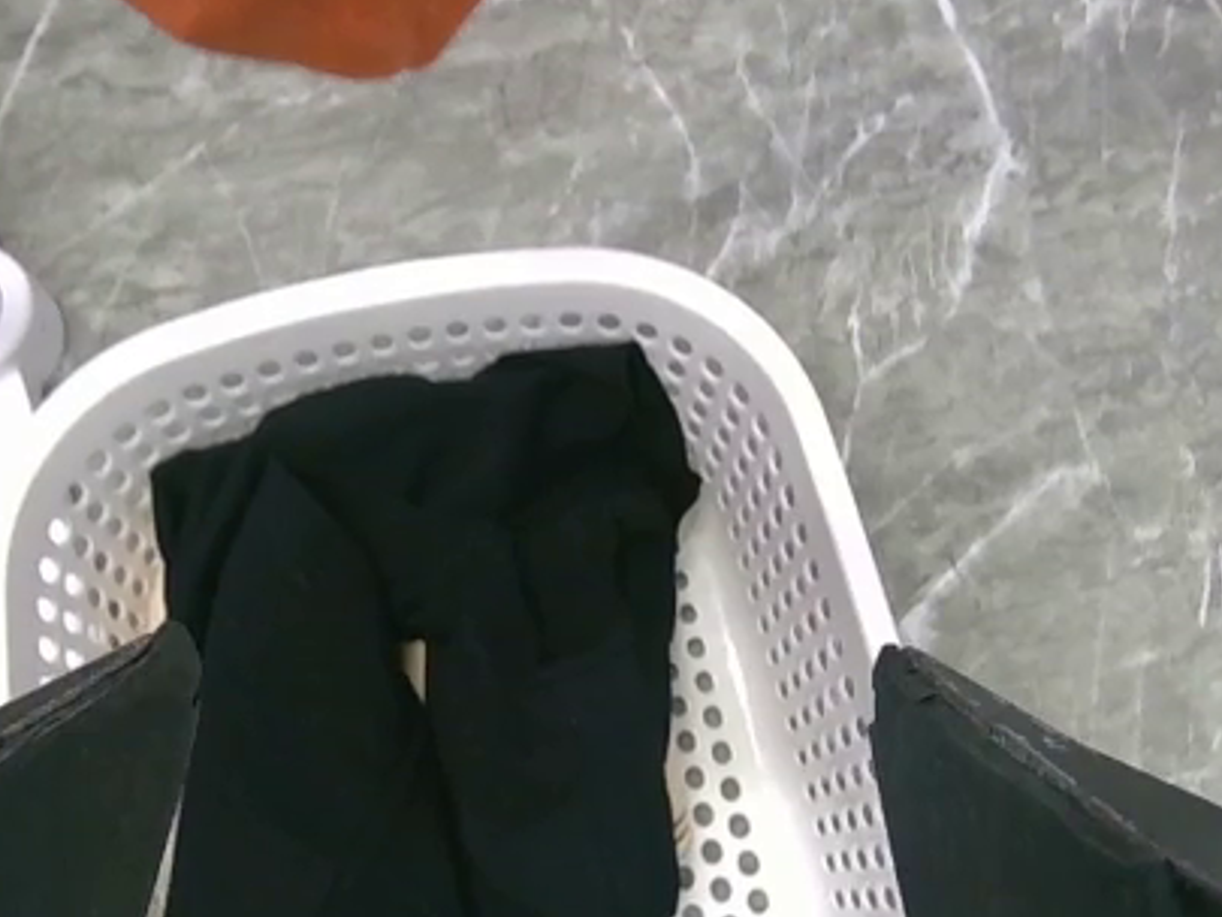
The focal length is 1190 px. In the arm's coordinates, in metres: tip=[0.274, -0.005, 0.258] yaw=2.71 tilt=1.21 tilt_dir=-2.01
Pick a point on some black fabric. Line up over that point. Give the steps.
Black fabric: pixel (411, 882)
Going straight down, the gripper lands at: (556, 817)
Gap right in the image: about -0.042 m
Gap up in the image: about -0.019 m
Image right, in the arm's axes = (cos(yaw), sin(yaw)) = (cos(2.71), sin(2.71)) = (-0.908, 0.418)
Image up, in the arm's axes = (-sin(yaw), cos(yaw)) = (-0.418, -0.908)
Move = gap right * image right + gap up * image up = -0.042 * (-0.908, 0.418) + (-0.019) * (-0.418, -0.908) = (0.046, 0.000) m
Goal = tip + move = (0.274, -0.005) + (0.046, 0.000) = (0.320, -0.005) m
Length of the move = sqrt(0.046^2 + 0.000^2) = 0.046 m
Lined up before moving (within 0.02 m)? 0.046 >= 0.02, so no
